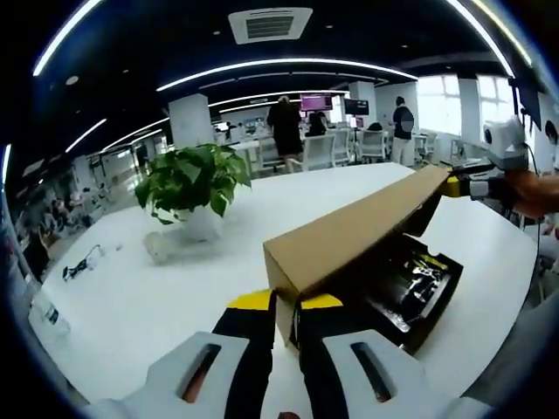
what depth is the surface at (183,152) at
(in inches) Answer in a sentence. The surface at (183,152) lies at roughly 16.1 inches from the camera.
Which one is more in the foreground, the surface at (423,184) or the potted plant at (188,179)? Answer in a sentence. When the surface at (423,184) and the potted plant at (188,179) are compared by distance to the camera, the closer is the surface at (423,184).
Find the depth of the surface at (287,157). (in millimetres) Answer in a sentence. The camera is separated from the surface at (287,157) by 2674 millimetres.
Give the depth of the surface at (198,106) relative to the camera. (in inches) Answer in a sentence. In camera coordinates, the surface at (198,106) has a depth of 174.5 inches.
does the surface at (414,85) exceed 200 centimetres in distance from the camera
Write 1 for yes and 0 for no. 1
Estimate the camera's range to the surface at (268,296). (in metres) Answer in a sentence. The surface at (268,296) lies at roughly 0.101 metres from the camera.
